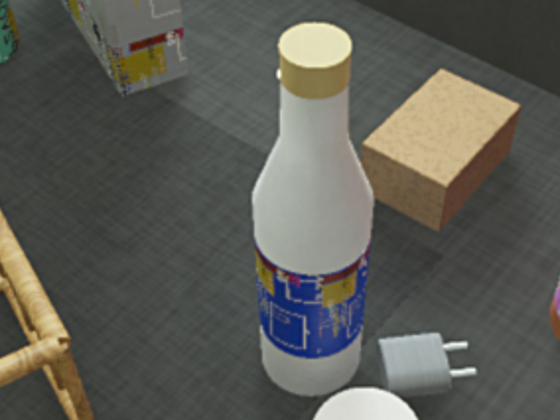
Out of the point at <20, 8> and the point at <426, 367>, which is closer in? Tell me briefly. Looks like the point at <426, 367>.
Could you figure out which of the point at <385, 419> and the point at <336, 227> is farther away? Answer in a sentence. My answer is the point at <385, 419>.
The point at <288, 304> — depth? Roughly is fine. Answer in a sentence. The point at <288, 304> sits about 46 centimeters away.
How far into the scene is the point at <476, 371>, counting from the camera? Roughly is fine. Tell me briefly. 52 centimeters.
